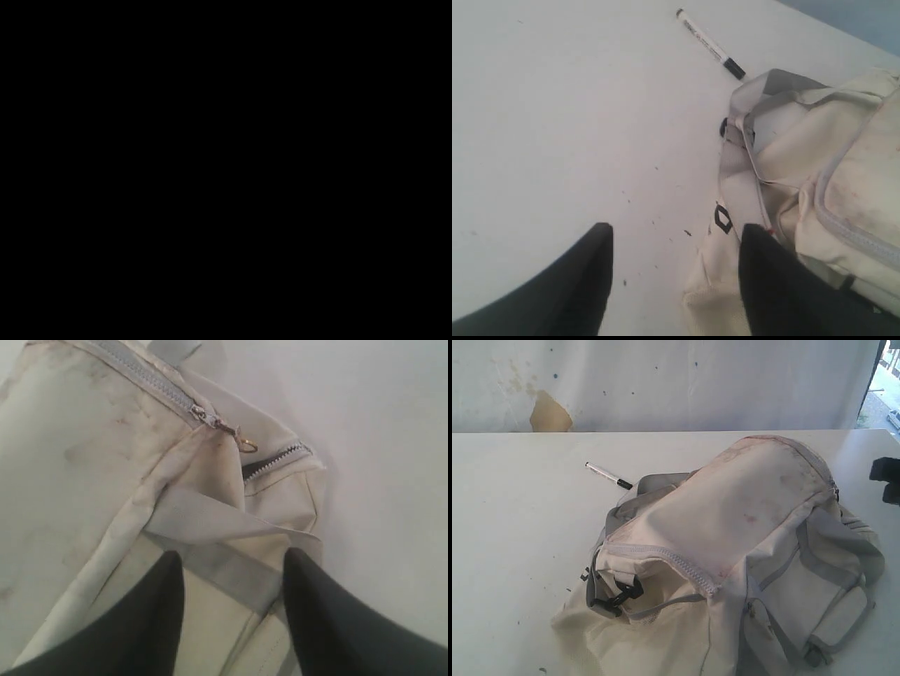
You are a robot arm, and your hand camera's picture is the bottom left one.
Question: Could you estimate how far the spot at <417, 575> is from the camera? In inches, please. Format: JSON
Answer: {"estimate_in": 10.8}

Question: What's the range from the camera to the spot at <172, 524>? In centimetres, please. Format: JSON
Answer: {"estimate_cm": 25.2}

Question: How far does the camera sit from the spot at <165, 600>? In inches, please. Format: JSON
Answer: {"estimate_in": 3.7}

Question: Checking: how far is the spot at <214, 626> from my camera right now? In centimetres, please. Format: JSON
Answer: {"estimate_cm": 28.9}

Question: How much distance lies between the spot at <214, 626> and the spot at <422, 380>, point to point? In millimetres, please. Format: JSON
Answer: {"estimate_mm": 303}

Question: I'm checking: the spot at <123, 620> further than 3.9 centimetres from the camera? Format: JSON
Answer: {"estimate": true}

